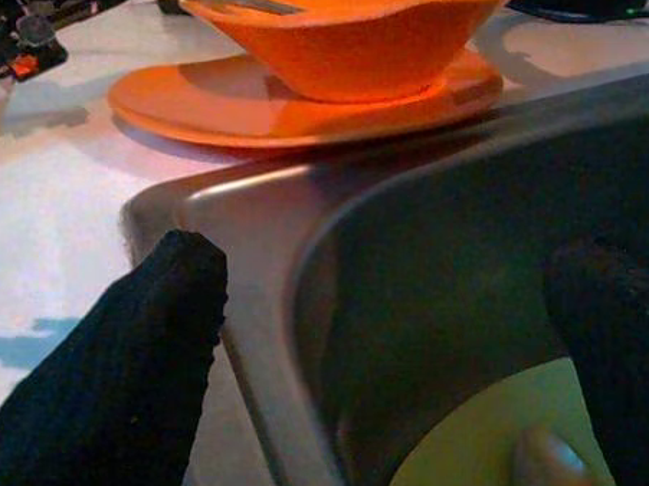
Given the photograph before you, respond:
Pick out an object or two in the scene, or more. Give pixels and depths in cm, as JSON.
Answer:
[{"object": "spoon", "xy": [551, 475], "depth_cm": 28.7}]

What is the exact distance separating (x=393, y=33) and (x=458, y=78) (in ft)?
0.300

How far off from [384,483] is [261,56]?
0.228m

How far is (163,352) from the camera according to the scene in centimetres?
7.5

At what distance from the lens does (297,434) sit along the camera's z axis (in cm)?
14.8

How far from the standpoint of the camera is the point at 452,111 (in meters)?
0.293

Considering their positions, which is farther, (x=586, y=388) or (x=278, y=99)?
(x=278, y=99)

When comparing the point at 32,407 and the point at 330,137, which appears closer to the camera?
the point at 32,407

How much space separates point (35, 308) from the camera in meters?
0.215

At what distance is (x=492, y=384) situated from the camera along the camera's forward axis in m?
0.347

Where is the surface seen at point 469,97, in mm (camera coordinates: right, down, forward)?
(80, -81, 312)

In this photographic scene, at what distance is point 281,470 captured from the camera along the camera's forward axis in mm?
139

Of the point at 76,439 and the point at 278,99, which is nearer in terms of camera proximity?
the point at 76,439

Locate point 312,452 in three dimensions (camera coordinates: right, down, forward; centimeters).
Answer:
(-0.3, 5.1, 14.5)

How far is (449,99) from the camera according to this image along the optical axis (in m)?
0.309

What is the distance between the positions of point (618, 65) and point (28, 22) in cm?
34.7

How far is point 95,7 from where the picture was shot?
0.308 metres

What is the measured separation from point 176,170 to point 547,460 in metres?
0.241
